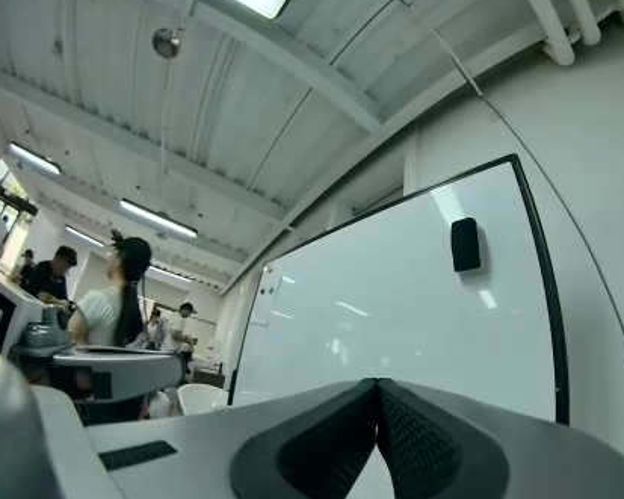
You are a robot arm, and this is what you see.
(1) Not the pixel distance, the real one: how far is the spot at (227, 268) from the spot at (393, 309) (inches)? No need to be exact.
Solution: approx. 222 inches
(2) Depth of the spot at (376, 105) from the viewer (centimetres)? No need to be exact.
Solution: approx. 145 centimetres
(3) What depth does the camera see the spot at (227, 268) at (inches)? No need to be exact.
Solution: approx. 223 inches
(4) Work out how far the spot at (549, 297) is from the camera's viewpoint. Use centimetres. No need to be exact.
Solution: approx. 22 centimetres
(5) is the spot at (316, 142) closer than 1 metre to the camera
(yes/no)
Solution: no
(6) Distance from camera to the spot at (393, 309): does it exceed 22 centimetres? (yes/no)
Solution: yes
